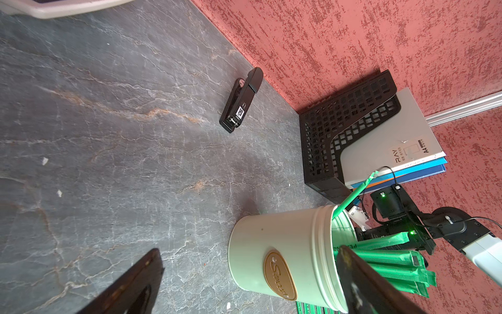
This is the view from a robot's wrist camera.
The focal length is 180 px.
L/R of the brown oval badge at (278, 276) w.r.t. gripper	Right
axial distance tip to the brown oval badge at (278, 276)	6 cm
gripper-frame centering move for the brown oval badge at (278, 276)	Right: 3 cm, then down: 13 cm
